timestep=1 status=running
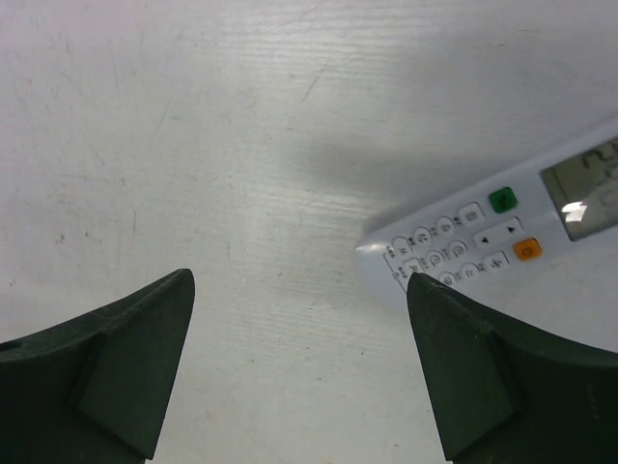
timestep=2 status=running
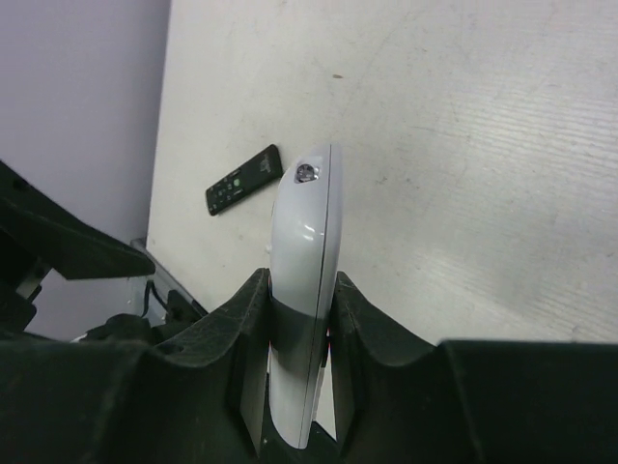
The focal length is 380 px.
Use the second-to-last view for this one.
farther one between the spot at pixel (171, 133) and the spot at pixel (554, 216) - The spot at pixel (171, 133)
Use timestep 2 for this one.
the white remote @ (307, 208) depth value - 100 millimeters
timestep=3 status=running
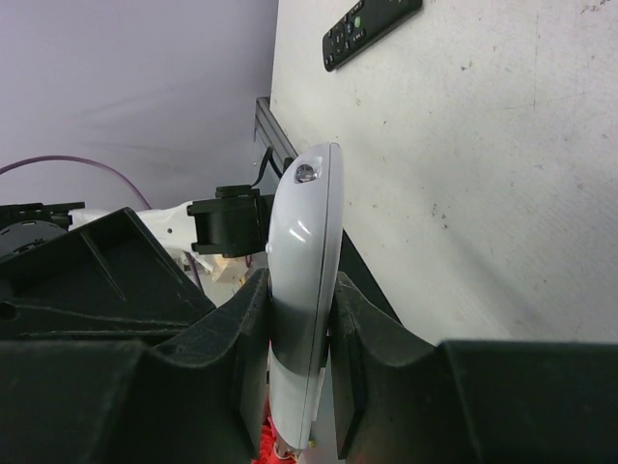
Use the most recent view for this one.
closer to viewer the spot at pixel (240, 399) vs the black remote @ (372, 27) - The spot at pixel (240, 399)
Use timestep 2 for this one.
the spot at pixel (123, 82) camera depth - 646 millimeters
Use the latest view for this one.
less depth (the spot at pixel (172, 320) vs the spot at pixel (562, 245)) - The spot at pixel (172, 320)
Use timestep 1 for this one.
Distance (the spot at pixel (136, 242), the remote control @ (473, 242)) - 209 millimeters
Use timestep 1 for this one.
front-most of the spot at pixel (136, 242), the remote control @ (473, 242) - The remote control @ (473, 242)
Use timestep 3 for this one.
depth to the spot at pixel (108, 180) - 706 millimeters
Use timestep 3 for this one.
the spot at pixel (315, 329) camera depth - 120 millimeters
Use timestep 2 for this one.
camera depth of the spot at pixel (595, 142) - 222 millimeters
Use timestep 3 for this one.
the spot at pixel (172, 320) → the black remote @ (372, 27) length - 282 millimeters
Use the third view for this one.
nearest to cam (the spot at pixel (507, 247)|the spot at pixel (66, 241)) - The spot at pixel (66, 241)
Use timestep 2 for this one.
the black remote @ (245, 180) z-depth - 454 millimeters
